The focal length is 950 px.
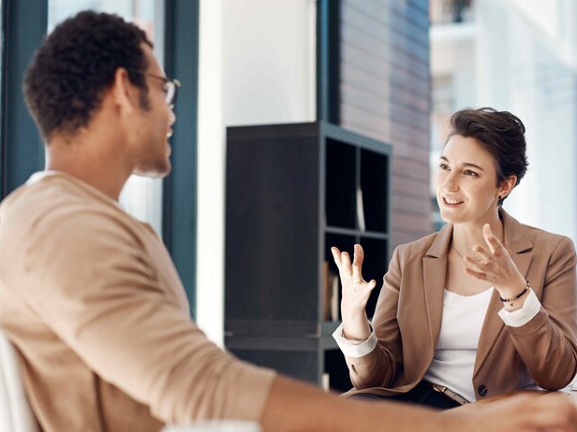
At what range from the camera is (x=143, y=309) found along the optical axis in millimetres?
1153

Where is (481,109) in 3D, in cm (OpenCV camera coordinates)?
(56, -31, 277)

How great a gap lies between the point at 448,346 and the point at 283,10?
279 centimetres

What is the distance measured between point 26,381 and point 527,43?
13.6 feet

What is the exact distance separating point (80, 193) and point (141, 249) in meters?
0.13

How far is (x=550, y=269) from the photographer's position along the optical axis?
2514 mm

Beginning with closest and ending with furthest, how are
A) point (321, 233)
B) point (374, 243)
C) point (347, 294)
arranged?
point (347, 294) < point (321, 233) < point (374, 243)

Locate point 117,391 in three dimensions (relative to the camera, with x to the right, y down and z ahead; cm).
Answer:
(-23, 23, 125)

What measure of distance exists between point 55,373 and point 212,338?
3099 millimetres

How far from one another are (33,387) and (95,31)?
0.57m

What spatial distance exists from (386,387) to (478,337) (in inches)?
10.7

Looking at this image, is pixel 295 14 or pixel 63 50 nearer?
pixel 63 50

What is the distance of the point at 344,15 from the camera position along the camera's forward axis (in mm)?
5211

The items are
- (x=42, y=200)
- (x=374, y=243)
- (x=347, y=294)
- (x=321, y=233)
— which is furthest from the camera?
(x=374, y=243)

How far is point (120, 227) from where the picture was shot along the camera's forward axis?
1298mm

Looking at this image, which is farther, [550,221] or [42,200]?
[550,221]

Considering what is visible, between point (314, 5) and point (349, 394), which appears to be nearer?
point (349, 394)

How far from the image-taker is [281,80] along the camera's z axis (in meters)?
4.83

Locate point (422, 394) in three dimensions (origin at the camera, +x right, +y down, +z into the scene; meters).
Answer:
(0.35, 0.46, 2.46)

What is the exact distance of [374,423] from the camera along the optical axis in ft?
3.75

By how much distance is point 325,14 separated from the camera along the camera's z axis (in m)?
5.17

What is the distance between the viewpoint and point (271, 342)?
411 cm

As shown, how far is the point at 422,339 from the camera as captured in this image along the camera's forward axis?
250 centimetres
